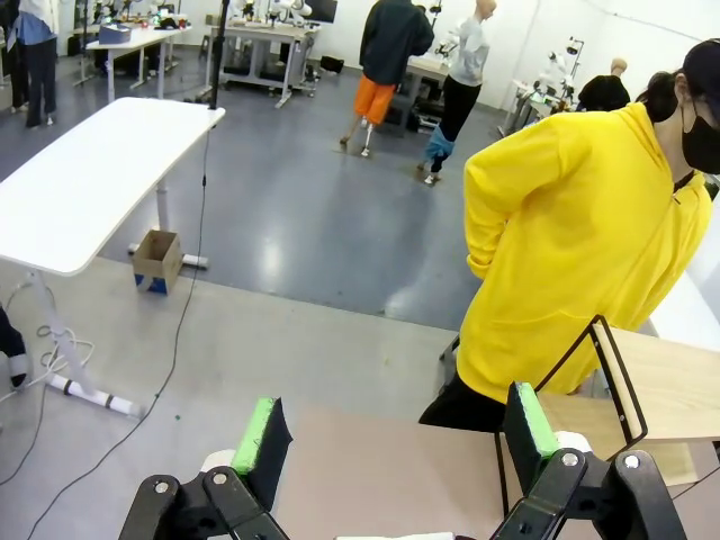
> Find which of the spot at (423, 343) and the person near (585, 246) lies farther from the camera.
The spot at (423, 343), by depth.
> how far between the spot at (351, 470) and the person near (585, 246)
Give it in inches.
It comes to 21.9 in.
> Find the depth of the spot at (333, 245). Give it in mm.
The spot at (333, 245) sits about 2494 mm away.
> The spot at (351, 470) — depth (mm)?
Roughly 655 mm from the viewpoint.
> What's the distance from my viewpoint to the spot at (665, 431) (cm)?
I'd estimate 41.9 cm.
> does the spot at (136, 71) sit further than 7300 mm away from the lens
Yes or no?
No
